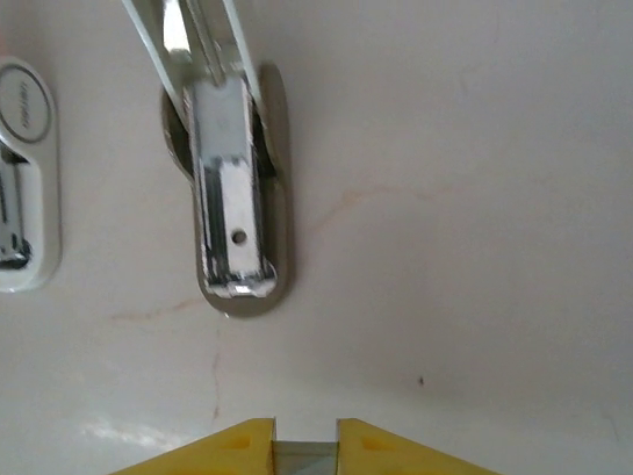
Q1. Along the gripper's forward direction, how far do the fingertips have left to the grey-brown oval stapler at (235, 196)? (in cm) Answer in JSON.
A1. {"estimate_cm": 4}

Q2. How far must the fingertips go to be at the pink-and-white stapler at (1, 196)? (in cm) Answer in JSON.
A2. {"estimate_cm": 11}

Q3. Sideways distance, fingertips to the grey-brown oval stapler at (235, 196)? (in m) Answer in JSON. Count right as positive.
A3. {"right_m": -0.02}

